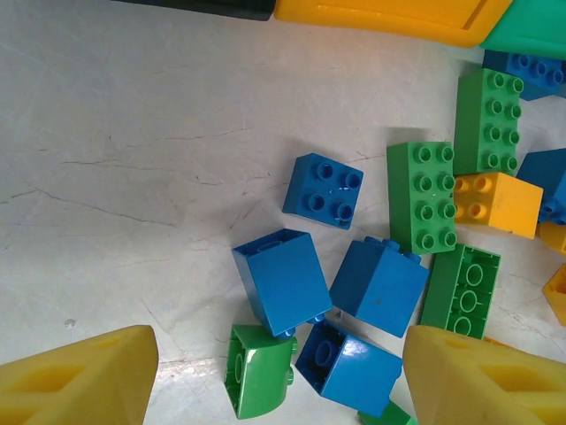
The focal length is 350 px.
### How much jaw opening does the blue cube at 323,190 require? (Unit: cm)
3.5 centimeters

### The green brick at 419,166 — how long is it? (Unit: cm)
6.2 centimeters

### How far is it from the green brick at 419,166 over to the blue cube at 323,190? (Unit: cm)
6.1 centimeters

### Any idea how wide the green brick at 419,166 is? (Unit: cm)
3.6 centimeters

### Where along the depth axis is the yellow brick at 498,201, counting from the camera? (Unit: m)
0.196 meters

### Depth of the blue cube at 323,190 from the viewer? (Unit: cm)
17.3 centimeters

